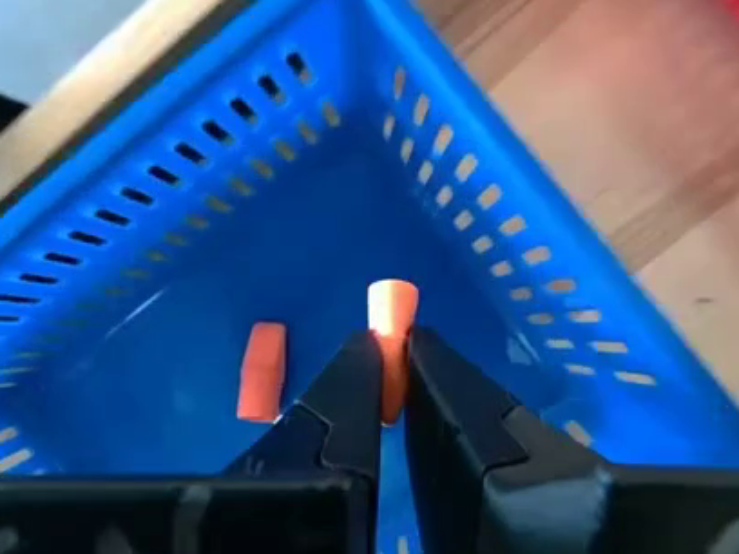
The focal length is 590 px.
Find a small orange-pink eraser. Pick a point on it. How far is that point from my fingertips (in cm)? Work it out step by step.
Where the fingertips would meet: pixel (395, 361), depth ≈ 11.0 cm
Small orange-pink eraser: pixel (261, 368), depth ≈ 14.4 cm
Ahead = object depth - fingertip depth = 14.4 - 11.0 = 3.4 cm
Right of the fingertips ≈ -2.9 cm
Down from the fingertips ≈ 0.8 cm
Straight-line distance = √(ahead² + right² + down²) = √(3.4² + (-2.9)² + 0.8²) = 4.5 cm
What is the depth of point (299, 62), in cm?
11.8
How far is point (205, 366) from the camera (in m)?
0.156
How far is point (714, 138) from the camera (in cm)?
13.9
